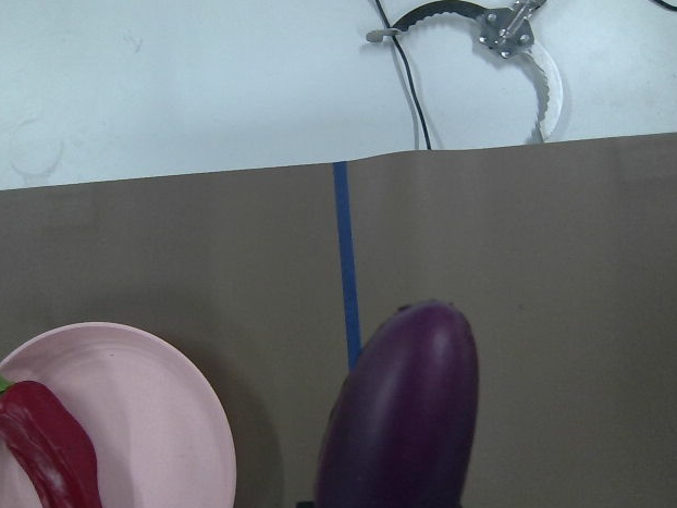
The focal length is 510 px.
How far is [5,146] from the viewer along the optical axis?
1.682ft

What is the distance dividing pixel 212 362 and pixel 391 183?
0.18 m

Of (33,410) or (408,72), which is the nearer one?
(33,410)

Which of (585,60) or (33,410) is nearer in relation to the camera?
(33,410)

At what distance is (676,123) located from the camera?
0.45 meters

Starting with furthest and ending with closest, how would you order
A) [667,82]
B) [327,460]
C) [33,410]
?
[667,82], [33,410], [327,460]

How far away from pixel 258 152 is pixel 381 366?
0.39 meters

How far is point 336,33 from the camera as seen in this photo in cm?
49.4

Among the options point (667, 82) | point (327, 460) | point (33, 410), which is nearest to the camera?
point (327, 460)

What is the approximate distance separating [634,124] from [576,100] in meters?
0.06

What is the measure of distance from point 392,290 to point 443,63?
0.811ft

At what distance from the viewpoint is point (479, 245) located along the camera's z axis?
0.36m

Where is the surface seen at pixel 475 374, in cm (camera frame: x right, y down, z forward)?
(3.6, 3.2, 13.3)

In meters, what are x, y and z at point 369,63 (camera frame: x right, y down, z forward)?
(0.030, -0.184, 0.488)

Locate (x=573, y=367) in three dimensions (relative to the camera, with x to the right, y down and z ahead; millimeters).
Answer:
(161, 78, 346)

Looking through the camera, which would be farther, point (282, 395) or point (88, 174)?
point (88, 174)

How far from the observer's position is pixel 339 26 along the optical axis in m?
0.49

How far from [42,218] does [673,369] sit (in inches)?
18.61

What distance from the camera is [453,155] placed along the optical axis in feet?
1.21

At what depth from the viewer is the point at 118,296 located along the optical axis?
0.38 m

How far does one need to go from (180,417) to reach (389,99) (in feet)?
1.09

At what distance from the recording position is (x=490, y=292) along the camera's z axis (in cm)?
35.6

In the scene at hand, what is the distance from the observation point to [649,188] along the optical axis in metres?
0.35
